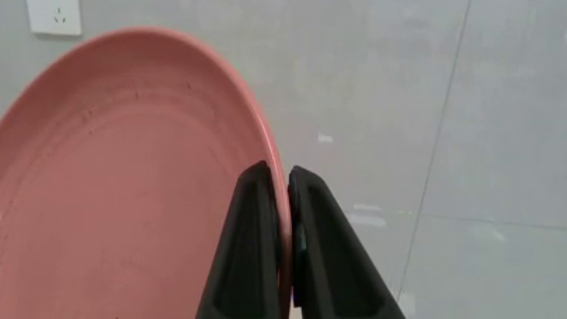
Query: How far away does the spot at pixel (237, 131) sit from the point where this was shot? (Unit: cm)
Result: 13.5 cm
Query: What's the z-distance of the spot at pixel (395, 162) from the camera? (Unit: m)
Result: 0.731 m
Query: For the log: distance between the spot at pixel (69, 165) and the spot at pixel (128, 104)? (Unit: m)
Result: 0.034 m
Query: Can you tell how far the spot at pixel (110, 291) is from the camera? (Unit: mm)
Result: 149 mm
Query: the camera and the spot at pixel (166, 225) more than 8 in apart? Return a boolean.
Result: False
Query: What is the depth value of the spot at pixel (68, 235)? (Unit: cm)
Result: 16.0 cm
